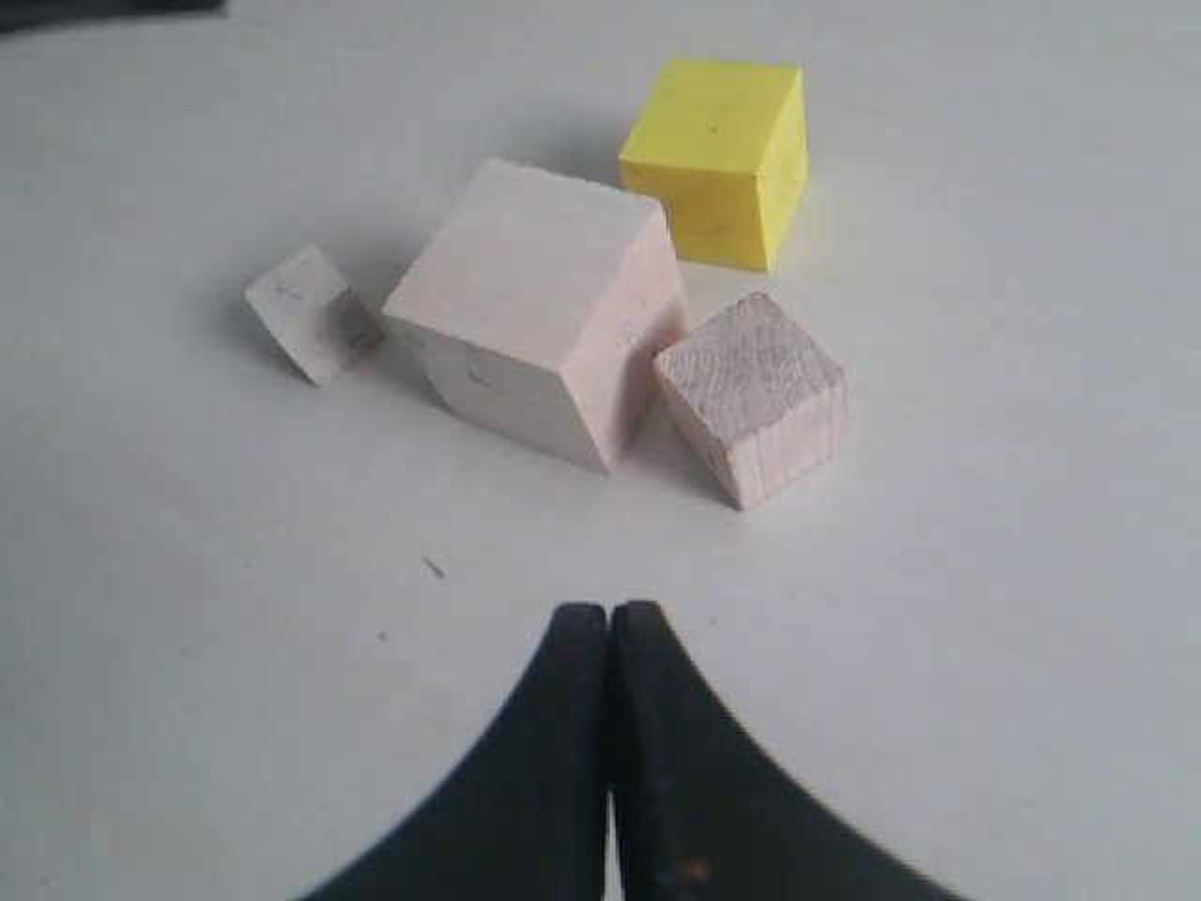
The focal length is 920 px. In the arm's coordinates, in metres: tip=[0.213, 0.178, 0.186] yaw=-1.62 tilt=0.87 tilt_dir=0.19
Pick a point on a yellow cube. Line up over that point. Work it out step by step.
Yellow cube: at (715, 149)
Where the gripper would land: (761, 811)
Offset right in the picture ~ 0.004 m
Offset up in the picture ~ 0.239 m
Picture right, in the arm's axes = (cos(yaw), sin(yaw)) = (cos(-1.62), sin(-1.62)) = (-0.049, -0.999)
Picture up, in the arm's axes = (-sin(yaw), cos(yaw)) = (0.999, -0.049)
Move = offset right * picture right + offset up * picture up = 0.004 * (-0.049, -0.999) + 0.239 * (0.999, -0.049) = (0.239, -0.016) m
Goal = tip + move = (0.213, 0.178) + (0.239, -0.016) = (0.452, 0.162) m
Length of the move = sqrt(0.239**2 + (-0.016)**2) = 0.240 m
Lined up before moving (within 0.02 m)? 0.240 >= 0.02, so no
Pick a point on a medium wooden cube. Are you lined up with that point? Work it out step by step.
Medium wooden cube: at (539, 305)
Where the gripper would land: (761, 811)
Offset right in the picture ~ -0.059 m
Offset up in the picture ~ 0.159 m
Picture right, in the arm's axes = (cos(yaw), sin(yaw)) = (cos(-1.62), sin(-1.62)) = (-0.049, -0.999)
Picture up, in the arm's axes = (-sin(yaw), cos(yaw)) = (0.999, -0.049)
Move = offset right * picture right + offset up * picture up = -0.059 * (-0.049, -0.999) + 0.159 * (0.999, -0.049) = (0.162, 0.051) m
Goal = tip + move = (0.213, 0.178) + (0.162, 0.051) = (0.375, 0.229) m
Length of the move = sqrt(0.162**2 + 0.051**2) = 0.170 m
Lined up (within 0.02 m)? 0.170 >= 0.02, so no
